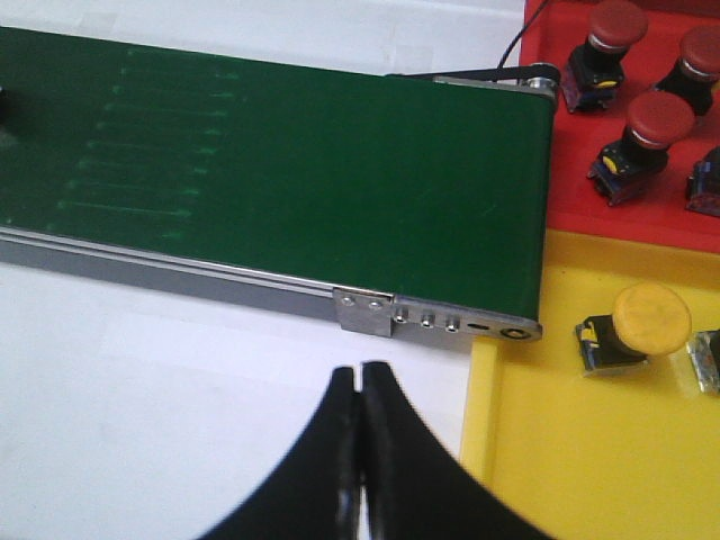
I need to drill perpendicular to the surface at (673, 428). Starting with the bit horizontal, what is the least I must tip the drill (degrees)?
Roughly 88 deg.

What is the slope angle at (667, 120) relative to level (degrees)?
Roughly 3 deg.

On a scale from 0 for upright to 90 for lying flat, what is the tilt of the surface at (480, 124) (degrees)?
Roughly 89 deg.

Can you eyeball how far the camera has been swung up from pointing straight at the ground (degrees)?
Roughly 23 deg.

